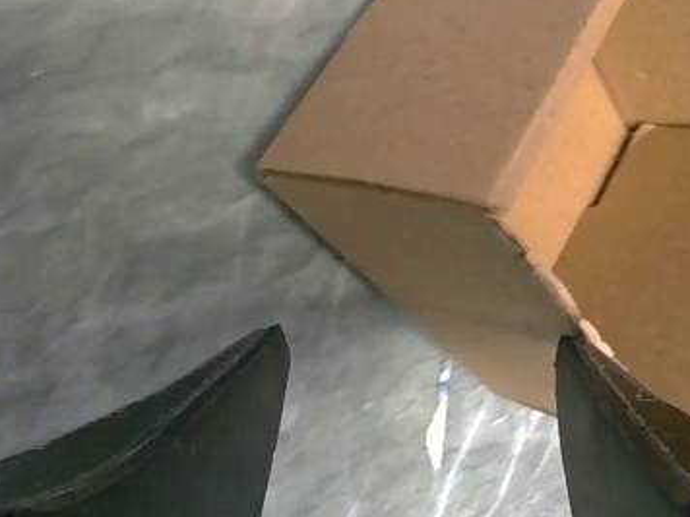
<question>Find the depth of the spot at pixel (237, 359).
(1) 0.058 m (2) 0.127 m (3) 0.279 m</question>
<answer>2</answer>
<question>Find the depth of the spot at pixel (448, 14).
(1) 0.067 m (2) 0.146 m</question>
<answer>2</answer>
<question>Find the depth of the spot at pixel (458, 196).
(1) 0.211 m (2) 0.118 m (3) 0.066 m (4) 0.037 m</question>
<answer>2</answer>
<question>Find the depth of the spot at pixel (485, 273).
(1) 0.139 m (2) 0.223 m (3) 0.087 m (4) 0.355 m</question>
<answer>1</answer>
<question>Find the depth of the spot at pixel (165, 483).
(1) 0.092 m (2) 0.149 m (3) 0.240 m</question>
<answer>1</answer>
<question>Find the depth of the spot at pixel (113, 502).
(1) 0.039 m (2) 0.079 m (3) 0.158 m</question>
<answer>2</answer>
<question>What is the distance between the spot at pixel (448, 14) and the spot at pixel (458, 196), measured point to point?
(1) 0.010 m (2) 0.022 m (3) 0.047 m (4) 0.102 m</question>
<answer>3</answer>
